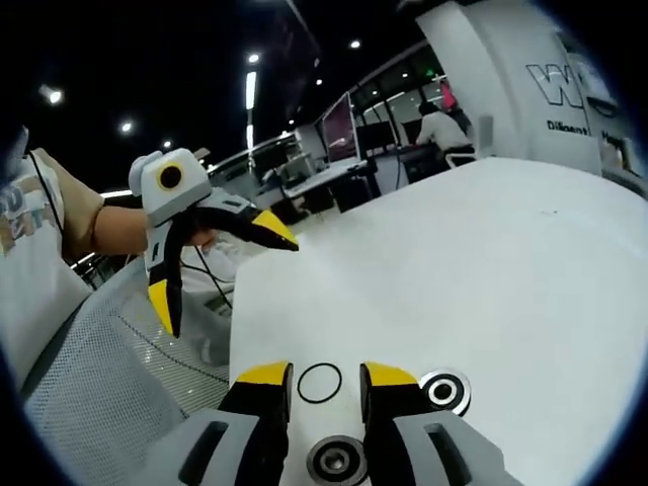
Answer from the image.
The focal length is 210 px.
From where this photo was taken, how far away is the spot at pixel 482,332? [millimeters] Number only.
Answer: 146
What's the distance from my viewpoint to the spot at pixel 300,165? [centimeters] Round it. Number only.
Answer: 367
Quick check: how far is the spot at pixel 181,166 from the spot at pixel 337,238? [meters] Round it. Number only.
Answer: 0.33
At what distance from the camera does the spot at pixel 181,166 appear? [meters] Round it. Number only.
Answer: 0.16
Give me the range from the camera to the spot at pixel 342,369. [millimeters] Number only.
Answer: 177
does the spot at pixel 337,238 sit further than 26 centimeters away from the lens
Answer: Yes.
